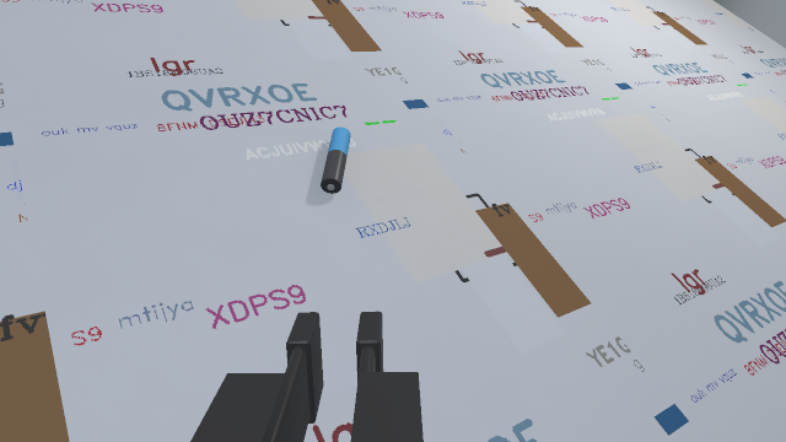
Q: Side offset from my fingertips to the battery at pixel (335, 161)? Measure in centimeters.
A: The TCP must translate sideways to align with the battery at pixel (335, 161), by 1.4 centimetres left.
Q: Side offset from my fingertips to the point at (167, 57)? Measure in centimeters.
A: The TCP must translate sideways to align with the point at (167, 57), by 11.5 centimetres left.
Q: Side offset from my fingertips to the point at (604, 179)? Measure in centimeters.
A: The TCP must translate sideways to align with the point at (604, 179), by 15.7 centimetres right.
Q: Side offset from my fingertips to the point at (403, 201)? Measure in centimeters.
A: The TCP must translate sideways to align with the point at (403, 201), by 2.1 centimetres right.
Q: What is the projected distance from the fingertips to the battery at pixel (335, 161) along the approach direction? Measure in centimeters.
A: The fingertips would draw even with the battery at pixel (335, 161) after a forward move of 12.3 centimetres.
Q: Would a 9 centimetres advance of the TCP along its approach vector fall short of the point at (604, 179)? Answer yes or no.
A: yes
Q: How far in front of the tool tip does the point at (167, 57) sit along the gripper's axis, ignoring sideways offset? Measure in centimeters.
A: To be level with the point at (167, 57), the gripper must still advance 17.4 centimetres.
Q: Please report the up or down distance, in the wrist camera image, between the gripper's pointing line and the battery at pixel (335, 161). Measure in centimeters.
A: In the gripper frame, the battery at pixel (335, 161)'s up/down displacement from the approach line is 3.7 centimetres up.
